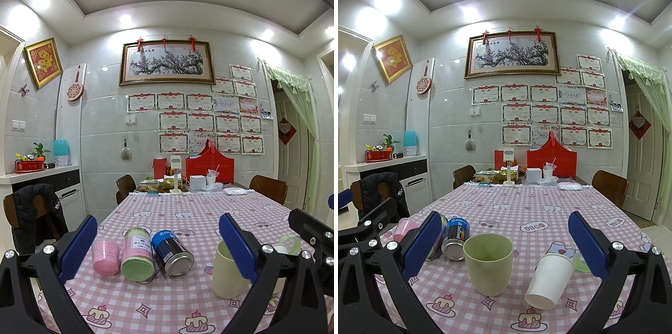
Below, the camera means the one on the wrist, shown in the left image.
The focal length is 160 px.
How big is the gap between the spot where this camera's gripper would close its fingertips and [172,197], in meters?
0.78

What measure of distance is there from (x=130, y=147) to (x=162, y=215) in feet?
3.29

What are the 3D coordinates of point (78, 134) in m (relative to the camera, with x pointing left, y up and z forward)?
(0.933, 0.350, 1.468)

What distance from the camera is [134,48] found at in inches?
54.66

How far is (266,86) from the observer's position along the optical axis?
141.1 cm

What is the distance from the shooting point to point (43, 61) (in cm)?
100.7

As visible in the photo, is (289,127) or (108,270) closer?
(108,270)

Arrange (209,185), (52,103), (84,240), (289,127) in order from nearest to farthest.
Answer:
1. (84,240)
2. (209,185)
3. (52,103)
4. (289,127)

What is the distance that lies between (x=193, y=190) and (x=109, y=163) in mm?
890

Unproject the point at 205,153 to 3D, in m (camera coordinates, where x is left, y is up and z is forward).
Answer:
(-0.321, 0.114, 1.277)

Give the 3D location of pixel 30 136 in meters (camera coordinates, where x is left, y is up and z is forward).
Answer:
(1.271, 0.306, 1.064)

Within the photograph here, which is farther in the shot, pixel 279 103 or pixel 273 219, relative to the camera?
pixel 279 103

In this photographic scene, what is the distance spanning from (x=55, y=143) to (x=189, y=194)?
1388mm

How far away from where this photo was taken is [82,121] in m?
1.48

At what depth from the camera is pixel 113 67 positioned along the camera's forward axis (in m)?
1.43

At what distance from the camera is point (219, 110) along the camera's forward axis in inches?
57.15

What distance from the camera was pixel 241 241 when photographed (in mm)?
78

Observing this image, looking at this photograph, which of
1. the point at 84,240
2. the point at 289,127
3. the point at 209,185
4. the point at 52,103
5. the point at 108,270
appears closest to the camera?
the point at 84,240

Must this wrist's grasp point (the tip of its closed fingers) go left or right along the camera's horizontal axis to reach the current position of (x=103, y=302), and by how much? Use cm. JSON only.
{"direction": "left", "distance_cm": 10.0}

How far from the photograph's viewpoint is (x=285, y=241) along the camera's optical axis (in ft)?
0.92

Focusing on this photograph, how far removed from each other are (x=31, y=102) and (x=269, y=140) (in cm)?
249.0

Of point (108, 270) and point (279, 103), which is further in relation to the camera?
point (279, 103)

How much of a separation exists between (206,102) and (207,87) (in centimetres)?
17.1

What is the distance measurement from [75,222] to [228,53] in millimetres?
2493

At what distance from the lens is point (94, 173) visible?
1.52m

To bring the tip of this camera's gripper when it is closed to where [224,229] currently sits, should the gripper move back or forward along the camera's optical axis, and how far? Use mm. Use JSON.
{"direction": "back", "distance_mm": 27}

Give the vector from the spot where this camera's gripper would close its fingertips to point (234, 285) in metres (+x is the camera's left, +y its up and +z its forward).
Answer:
(-0.122, -0.151, 0.059)
